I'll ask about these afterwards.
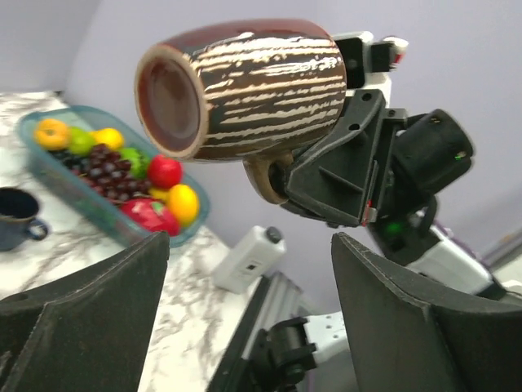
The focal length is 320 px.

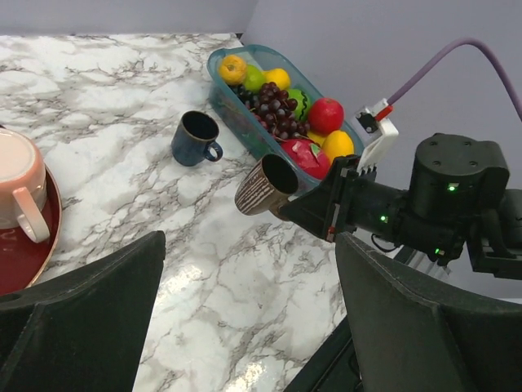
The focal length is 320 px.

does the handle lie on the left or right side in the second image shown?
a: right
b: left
b

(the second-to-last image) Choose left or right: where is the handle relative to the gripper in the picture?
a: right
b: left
b

